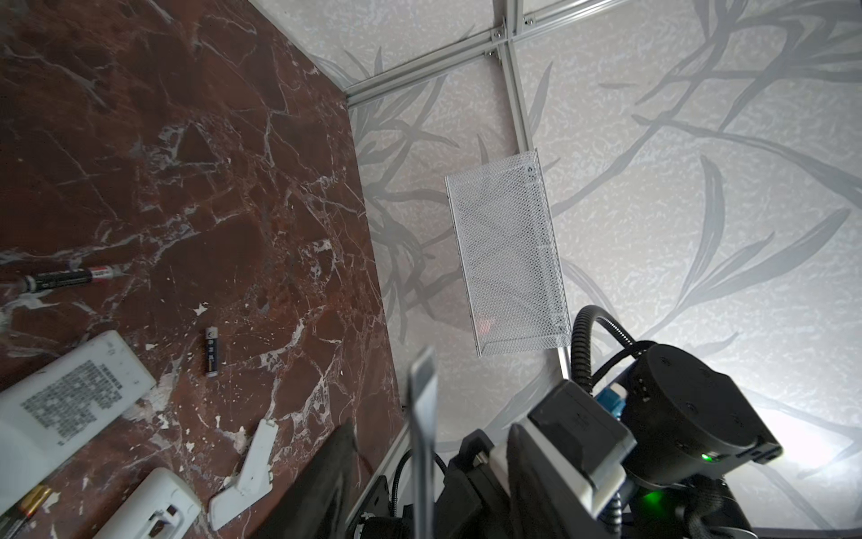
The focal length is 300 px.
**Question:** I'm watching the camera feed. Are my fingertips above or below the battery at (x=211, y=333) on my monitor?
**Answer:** In the photo, the fingertips are below the battery at (x=211, y=333).

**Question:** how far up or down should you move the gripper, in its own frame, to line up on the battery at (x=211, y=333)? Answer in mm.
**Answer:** The gripper's vertical error to the battery at (x=211, y=333), expressed in its own frame, is 93 millimeters down.

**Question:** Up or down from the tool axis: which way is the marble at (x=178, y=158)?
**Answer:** In the end effector's frame, pointing straight at the marble at (x=178, y=158) requires the gripper to move up.

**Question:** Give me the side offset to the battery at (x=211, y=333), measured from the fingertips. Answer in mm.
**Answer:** The side-to-side move that centers the gripper on the battery at (x=211, y=333) is 204 millimeters to the left.

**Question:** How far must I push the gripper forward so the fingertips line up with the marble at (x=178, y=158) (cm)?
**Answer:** Counting only the direction the gripper points, the marble at (x=178, y=158) is ahead of the jaw tips by 24.9 centimeters.

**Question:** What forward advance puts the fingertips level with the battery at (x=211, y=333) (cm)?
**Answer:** For the fingertips to be even with the battery at (x=211, y=333), the arm must advance 17.2 centimeters.

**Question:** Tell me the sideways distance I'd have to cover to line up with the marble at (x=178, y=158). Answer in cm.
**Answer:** The left/right gap between the gripper fingers and the marble at (x=178, y=158) measures 24.0 centimeters to the left.

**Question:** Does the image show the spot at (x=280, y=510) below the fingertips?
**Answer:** Yes.

